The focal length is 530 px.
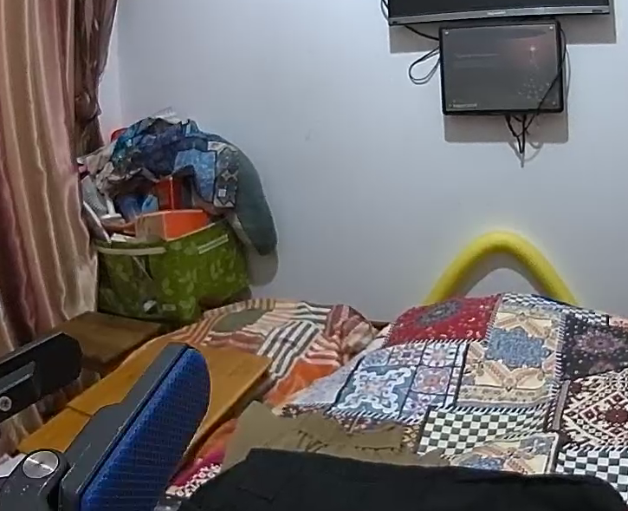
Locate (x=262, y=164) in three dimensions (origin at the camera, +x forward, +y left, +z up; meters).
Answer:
(2.081, 0.210, 0.353)

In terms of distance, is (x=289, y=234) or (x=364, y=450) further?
(x=289, y=234)

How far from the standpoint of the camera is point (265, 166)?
2078mm

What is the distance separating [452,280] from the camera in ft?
6.05

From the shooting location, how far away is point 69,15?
1972 millimetres

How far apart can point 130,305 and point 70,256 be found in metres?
0.29

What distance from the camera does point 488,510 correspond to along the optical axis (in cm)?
52.2

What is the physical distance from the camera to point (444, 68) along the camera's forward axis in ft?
5.23

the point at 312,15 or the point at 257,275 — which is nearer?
the point at 312,15

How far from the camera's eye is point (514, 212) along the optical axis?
1702 millimetres

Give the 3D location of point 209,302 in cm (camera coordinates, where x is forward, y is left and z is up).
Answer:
(195.5, 39.3, -17.5)

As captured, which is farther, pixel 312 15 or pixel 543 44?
pixel 312 15

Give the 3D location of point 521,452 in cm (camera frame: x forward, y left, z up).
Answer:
(65.6, -27.0, -27.7)

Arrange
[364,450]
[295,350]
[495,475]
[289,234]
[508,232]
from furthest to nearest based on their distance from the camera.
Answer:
1. [289,234]
2. [508,232]
3. [295,350]
4. [364,450]
5. [495,475]

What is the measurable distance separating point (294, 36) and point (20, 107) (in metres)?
1.09

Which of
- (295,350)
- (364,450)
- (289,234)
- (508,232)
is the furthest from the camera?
(289,234)

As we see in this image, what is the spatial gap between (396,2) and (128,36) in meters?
1.35

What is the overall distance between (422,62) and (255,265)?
1.06m

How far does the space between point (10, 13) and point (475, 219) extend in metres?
1.91

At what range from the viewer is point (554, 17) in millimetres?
1415

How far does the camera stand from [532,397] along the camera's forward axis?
0.80m

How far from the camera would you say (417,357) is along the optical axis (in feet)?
3.25

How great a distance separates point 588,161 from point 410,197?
0.63 m
